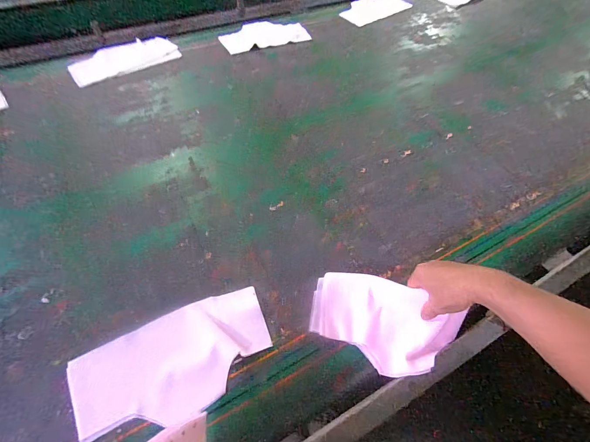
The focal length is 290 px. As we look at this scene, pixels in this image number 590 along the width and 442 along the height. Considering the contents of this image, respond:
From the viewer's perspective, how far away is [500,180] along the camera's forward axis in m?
0.739

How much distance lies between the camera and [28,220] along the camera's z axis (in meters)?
0.624

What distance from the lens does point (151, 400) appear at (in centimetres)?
45.3

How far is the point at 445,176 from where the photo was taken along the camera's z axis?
74.0cm

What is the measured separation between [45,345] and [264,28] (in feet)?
3.846

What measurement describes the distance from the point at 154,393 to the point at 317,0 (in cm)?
151.4

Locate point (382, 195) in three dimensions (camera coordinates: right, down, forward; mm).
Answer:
(210, -61, 709)

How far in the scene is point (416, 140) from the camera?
82.9cm

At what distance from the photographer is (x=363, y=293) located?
538 mm

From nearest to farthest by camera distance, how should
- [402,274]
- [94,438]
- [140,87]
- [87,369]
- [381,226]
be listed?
[94,438] → [87,369] → [402,274] → [381,226] → [140,87]

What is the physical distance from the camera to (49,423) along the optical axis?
0.479 metres

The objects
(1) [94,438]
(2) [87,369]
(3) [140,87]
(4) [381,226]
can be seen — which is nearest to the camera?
(1) [94,438]

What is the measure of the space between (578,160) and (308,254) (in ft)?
2.685

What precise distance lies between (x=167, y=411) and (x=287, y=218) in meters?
0.404

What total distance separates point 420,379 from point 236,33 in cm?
122.5

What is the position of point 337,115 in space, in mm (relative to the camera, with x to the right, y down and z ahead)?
(130, -318, 891)

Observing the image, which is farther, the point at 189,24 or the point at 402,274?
the point at 189,24

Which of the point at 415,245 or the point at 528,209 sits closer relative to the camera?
the point at 415,245

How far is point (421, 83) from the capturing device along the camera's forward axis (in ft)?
3.246

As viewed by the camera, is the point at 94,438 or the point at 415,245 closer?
the point at 94,438

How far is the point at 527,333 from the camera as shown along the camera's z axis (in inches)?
14.15

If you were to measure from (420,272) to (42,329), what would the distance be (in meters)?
0.665

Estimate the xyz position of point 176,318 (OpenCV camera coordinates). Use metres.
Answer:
(-0.209, 0.173, 0.522)
